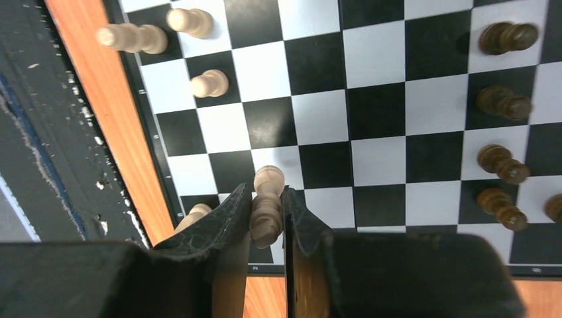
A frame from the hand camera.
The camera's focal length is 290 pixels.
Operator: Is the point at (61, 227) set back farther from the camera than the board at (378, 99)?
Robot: Yep
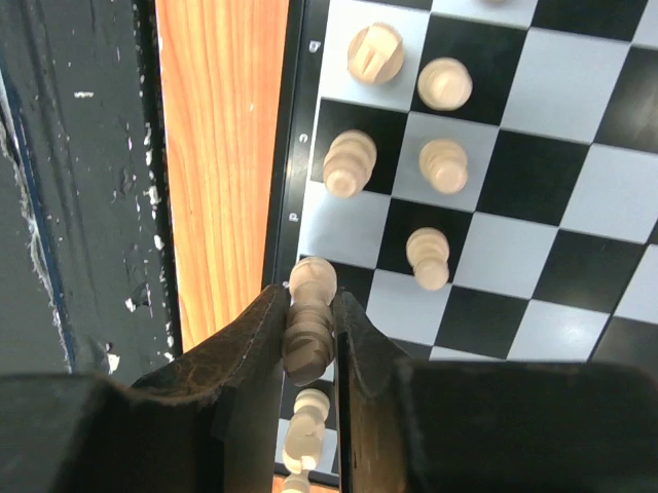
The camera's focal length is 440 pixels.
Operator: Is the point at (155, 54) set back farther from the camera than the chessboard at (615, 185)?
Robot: Yep
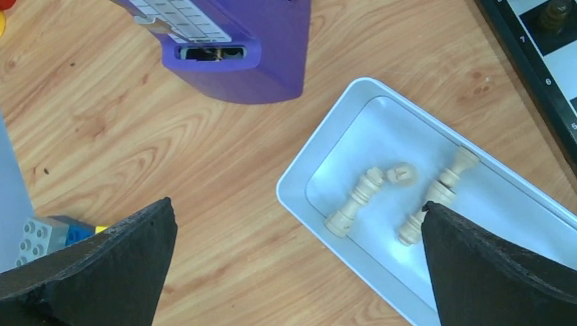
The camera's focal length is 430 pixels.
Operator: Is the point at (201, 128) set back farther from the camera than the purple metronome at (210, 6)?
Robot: Yep
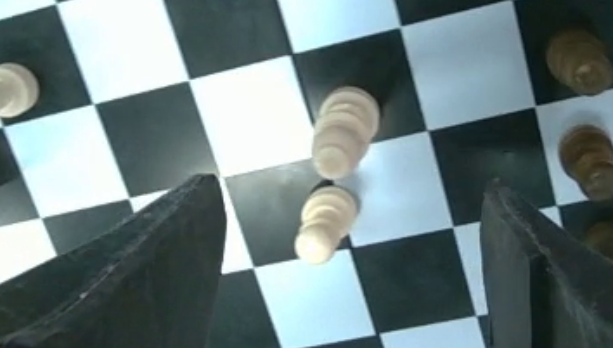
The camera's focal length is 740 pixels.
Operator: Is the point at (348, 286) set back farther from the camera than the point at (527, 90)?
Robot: Yep
